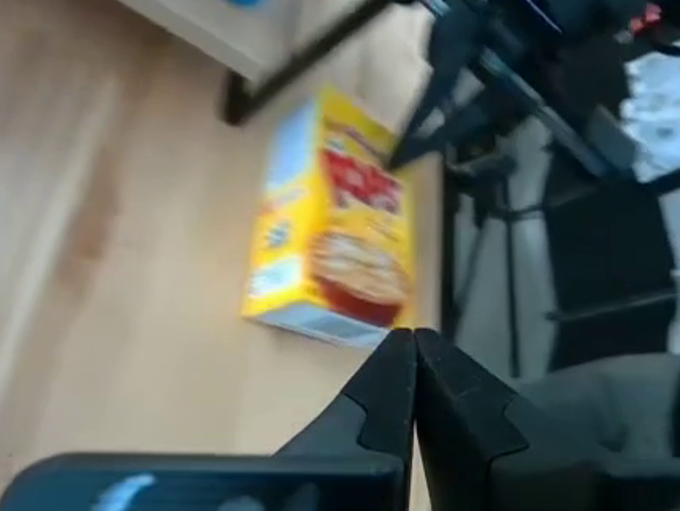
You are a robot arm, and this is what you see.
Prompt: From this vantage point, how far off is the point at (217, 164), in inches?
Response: roughly 10.1 inches

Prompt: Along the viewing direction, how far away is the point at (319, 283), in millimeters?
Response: roughly 230 millimeters

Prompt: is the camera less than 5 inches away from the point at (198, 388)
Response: no

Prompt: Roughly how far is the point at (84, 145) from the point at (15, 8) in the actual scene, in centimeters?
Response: roughly 5.9 centimeters

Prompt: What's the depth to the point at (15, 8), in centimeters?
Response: roughly 21.3 centimeters

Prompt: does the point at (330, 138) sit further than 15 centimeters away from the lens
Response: yes

